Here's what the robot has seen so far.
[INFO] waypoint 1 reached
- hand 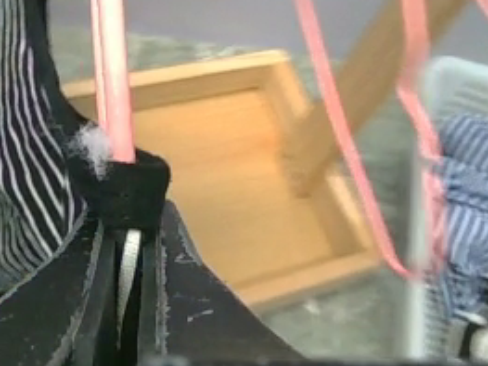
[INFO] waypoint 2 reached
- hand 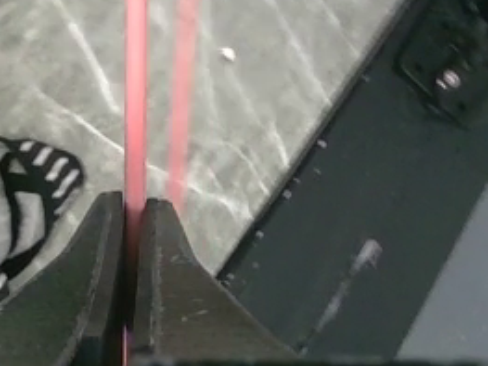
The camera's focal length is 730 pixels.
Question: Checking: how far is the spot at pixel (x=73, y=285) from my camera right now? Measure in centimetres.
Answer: The camera is 9.5 centimetres from the spot at pixel (x=73, y=285).

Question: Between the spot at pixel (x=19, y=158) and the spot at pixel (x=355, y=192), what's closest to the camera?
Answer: The spot at pixel (x=19, y=158), I think.

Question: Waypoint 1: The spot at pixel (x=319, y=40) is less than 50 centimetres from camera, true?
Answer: no

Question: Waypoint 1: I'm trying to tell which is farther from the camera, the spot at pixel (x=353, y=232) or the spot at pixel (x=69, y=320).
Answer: The spot at pixel (x=353, y=232) is farther.

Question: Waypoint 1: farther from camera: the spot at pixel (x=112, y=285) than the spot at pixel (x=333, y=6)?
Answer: no

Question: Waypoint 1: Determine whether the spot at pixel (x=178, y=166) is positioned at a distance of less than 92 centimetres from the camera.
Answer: yes

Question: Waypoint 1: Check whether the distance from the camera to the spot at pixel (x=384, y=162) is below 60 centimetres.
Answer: no

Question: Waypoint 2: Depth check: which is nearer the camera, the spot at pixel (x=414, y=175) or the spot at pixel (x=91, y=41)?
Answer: That's the spot at pixel (x=91, y=41).

